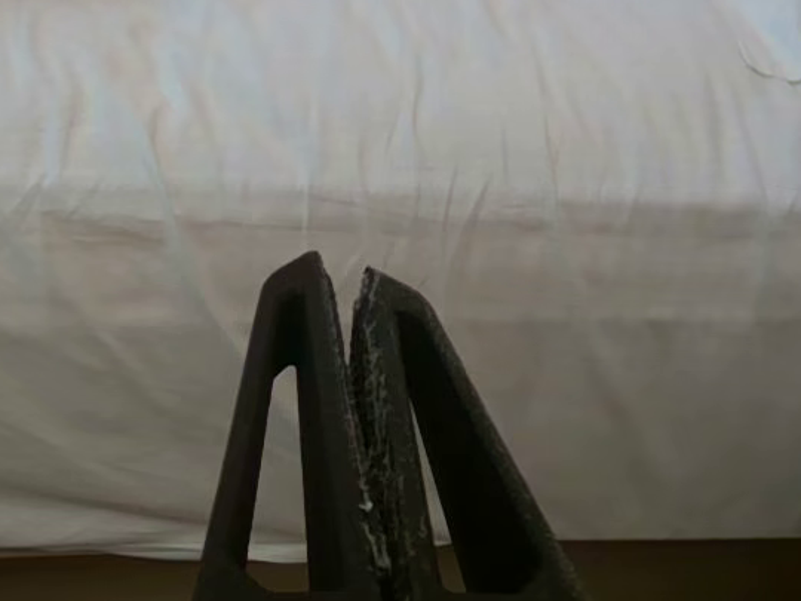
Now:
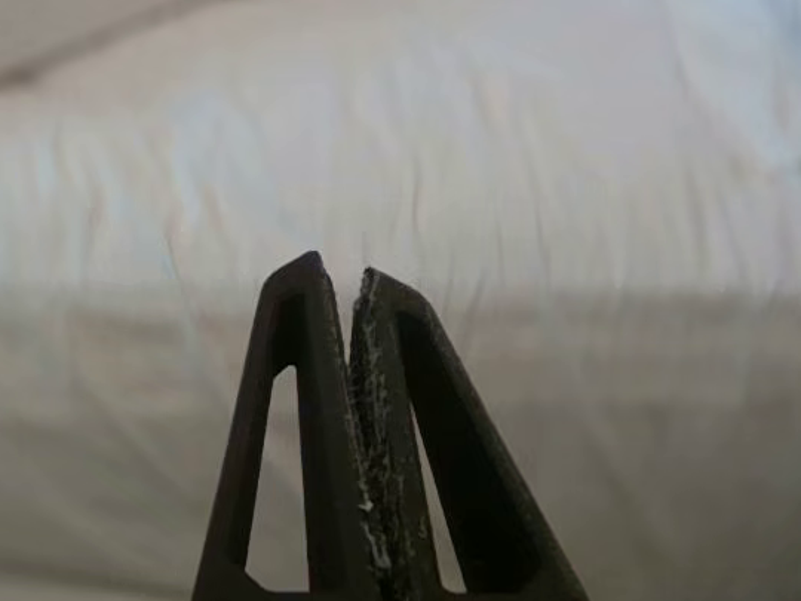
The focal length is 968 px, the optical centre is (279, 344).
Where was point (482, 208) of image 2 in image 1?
[487, 111]
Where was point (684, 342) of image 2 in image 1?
[695, 257]
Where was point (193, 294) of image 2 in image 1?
[178, 197]
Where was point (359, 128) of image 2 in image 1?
[358, 24]
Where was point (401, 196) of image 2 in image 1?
[401, 97]
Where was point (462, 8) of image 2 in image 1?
out of view
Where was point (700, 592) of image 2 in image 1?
[695, 520]
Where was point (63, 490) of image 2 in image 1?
[39, 403]
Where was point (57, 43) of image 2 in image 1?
out of view
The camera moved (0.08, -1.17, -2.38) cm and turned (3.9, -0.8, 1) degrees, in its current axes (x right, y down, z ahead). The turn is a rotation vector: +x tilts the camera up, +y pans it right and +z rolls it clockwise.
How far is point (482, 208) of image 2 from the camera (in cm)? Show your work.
In image 1: (487, 111)
Lens distortion: small
Corrected for the turn = (487, 111) rotated by (-3.9, 0.8, -1) degrees = (495, 175)
Parallax in y = 175 − 208 = -33 px
Pixels from centre = 175 − 344 = -169 px
Depth = (focal length × move down − pixels from centre × move ahead) / parallax = (968 × (-1.17) − (-169) × (-2.38)) / (-33) = (-1132.56 − 402.22) / (-33) = -1534.78 / (-33) = 46.5 cm
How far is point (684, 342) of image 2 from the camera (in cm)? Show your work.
In image 1: (695, 257)
Lens distortion: small
Corrected for the turn = (695, 257) rotated by (-3.9, 0.8, -1) degrees = (708, 315)
Parallax in y = 315 − 342 = -27 px
Pixels from centre = 315 − 344 = -29 px
Depth = (focal length × move down − pixels from centre × move ahead) / parallax = (968 × (-1.17) − (-29) × (-2.38)) / (-27) = (-1132.56 − 69.02) / (-27) = -1201.58 / (-27) = 44.5 cm
